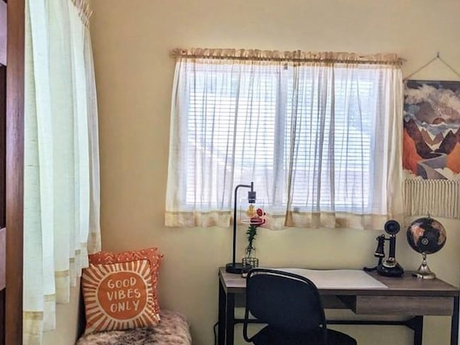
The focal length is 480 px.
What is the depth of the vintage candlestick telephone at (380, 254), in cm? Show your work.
Edges: (398, 222), (377, 273)
Real span parallel to the image plane: about 34.7 cm
Span in pixels = sqrt((398 - 377)^2 + (273 - 222)^2) = 55 px
Distance from the camera = focal length * real span / span in pixels = 480 * 34.7 / 55 = 302.8 cm
